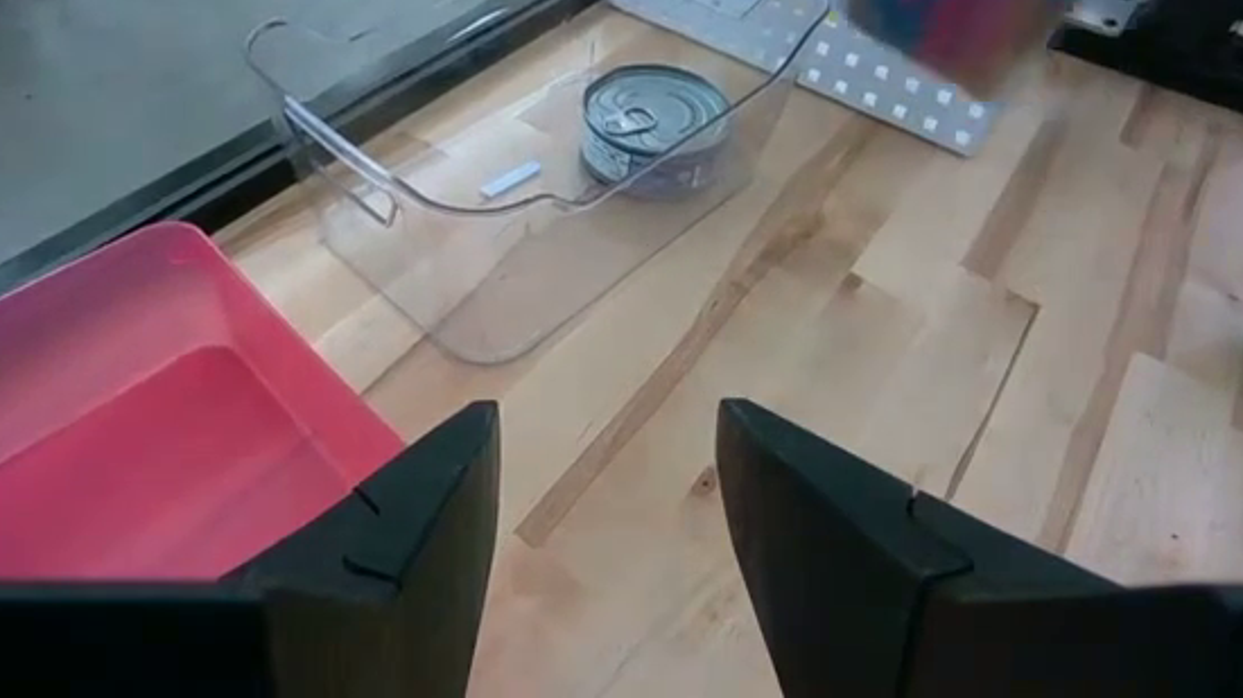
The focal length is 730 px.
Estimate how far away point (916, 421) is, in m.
0.326
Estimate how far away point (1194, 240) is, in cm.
41.2
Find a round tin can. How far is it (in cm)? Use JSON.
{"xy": [654, 102], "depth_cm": 41.6}
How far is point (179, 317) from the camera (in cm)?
32.3
